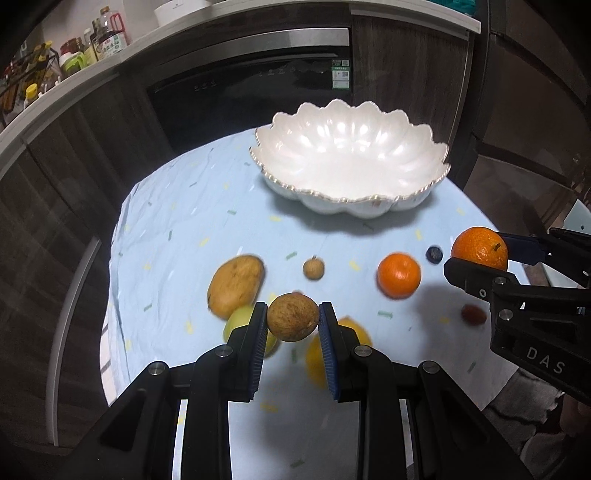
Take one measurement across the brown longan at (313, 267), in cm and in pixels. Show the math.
Real size ≈ 2.4 cm
Edges: (313, 256), (313, 279)
Size in the image = 279 - 256 = 23 px
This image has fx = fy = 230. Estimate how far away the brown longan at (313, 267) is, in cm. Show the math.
Depth = focal length * real size / size in the image = 230 * 2.4 / 23 = 24.0 cm
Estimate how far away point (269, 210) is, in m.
0.303
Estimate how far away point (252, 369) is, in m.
0.069
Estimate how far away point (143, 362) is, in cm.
19.5
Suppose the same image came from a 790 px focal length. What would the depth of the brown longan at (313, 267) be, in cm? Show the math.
Depth = focal length * real size / size in the image = 790 * 2.4 / 23 = 82.4 cm
